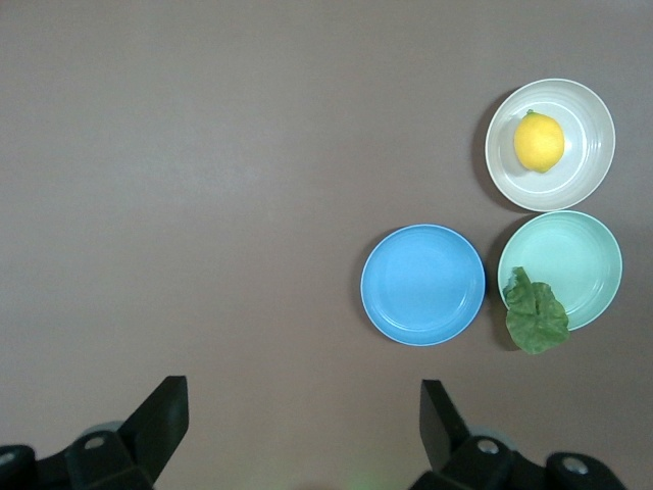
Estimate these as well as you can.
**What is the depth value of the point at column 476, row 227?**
25.1 inches.

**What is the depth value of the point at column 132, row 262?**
25.4 inches.

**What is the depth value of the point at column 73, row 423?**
27.0 inches.

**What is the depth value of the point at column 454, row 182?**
24.7 inches.

